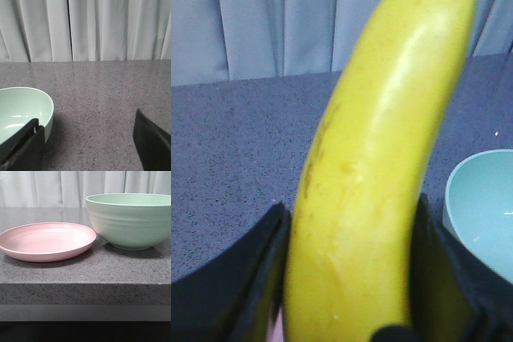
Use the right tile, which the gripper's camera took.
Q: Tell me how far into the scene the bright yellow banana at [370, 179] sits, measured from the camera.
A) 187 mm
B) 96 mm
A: B)
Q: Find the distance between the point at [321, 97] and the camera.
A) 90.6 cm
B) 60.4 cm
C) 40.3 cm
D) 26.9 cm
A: B)
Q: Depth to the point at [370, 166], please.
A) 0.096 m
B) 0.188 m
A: A)
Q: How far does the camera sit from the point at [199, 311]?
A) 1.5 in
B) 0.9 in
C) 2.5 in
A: C)
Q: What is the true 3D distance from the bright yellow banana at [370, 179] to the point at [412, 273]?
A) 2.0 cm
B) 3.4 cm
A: B)
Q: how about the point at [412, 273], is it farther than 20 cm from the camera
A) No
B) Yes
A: A)
